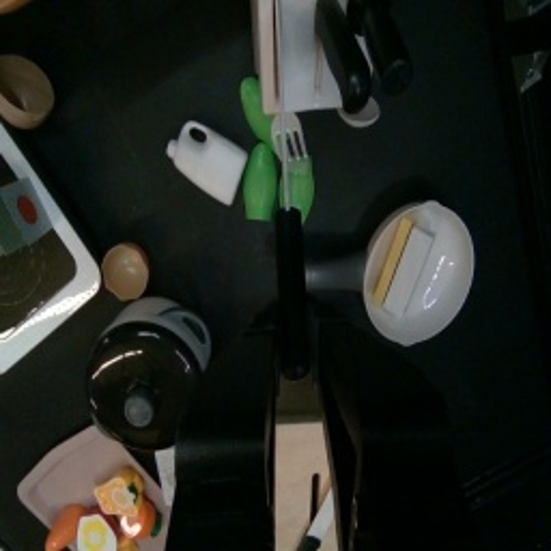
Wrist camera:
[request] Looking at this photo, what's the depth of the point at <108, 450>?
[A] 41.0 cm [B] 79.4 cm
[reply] [A]
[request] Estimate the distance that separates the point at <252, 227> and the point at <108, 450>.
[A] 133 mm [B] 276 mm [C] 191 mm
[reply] [B]
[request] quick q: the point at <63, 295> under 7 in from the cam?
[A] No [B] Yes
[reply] [A]
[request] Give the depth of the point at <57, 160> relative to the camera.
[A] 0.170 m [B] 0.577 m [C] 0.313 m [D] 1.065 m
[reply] [C]
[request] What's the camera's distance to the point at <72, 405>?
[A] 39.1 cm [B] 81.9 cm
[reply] [A]
